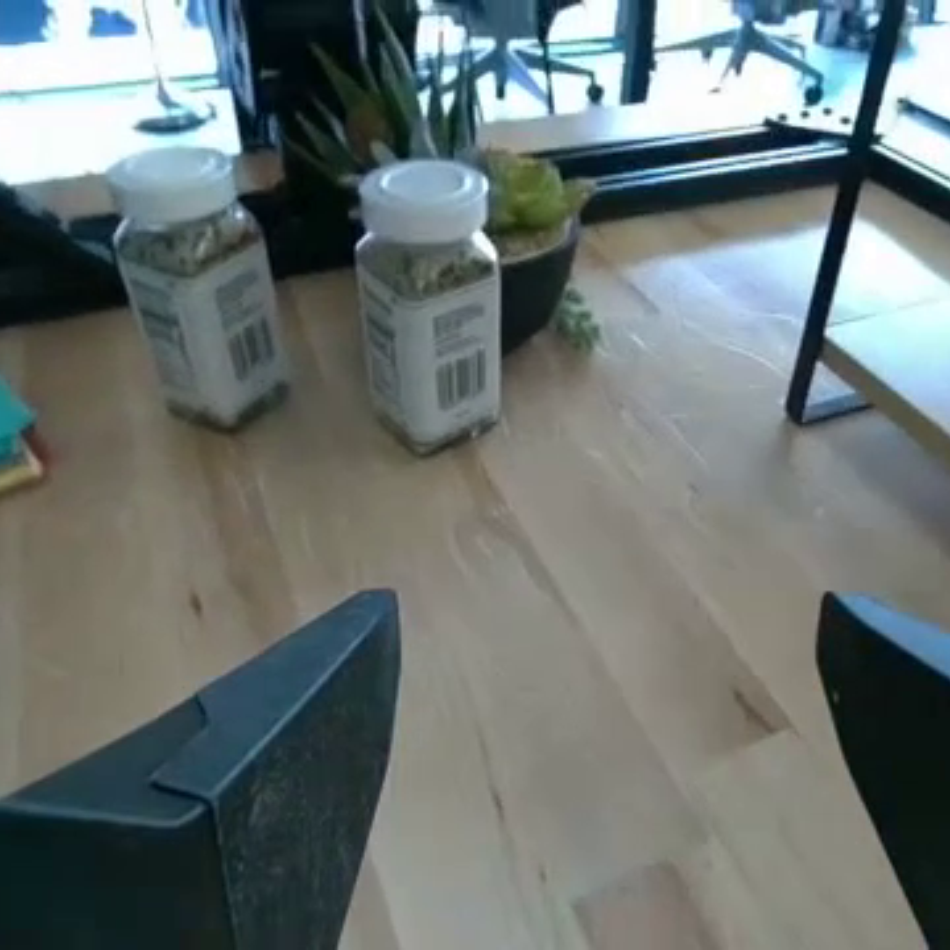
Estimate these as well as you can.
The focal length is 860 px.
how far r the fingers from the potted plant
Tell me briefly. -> Something like 0.314 m.
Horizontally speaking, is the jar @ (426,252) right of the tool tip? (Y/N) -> N
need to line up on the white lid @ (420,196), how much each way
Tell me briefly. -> Correction is 0.050 m left and 0.043 m up.
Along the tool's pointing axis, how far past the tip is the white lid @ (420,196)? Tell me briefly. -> Something like 0.214 m.
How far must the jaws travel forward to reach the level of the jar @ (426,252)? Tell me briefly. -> 0.214 m forward.
